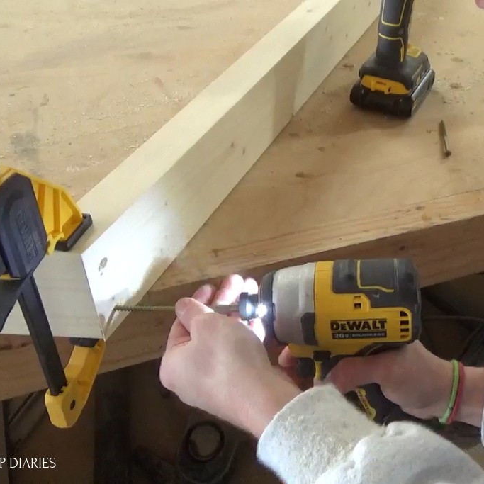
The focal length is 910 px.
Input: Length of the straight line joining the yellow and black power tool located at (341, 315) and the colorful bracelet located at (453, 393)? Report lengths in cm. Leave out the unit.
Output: 16.0
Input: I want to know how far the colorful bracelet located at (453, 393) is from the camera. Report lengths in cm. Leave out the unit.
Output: 76.6
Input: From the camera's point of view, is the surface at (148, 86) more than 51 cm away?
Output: yes
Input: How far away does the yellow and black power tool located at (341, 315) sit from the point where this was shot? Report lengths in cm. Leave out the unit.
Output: 67.4
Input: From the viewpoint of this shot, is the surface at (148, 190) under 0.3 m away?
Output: no
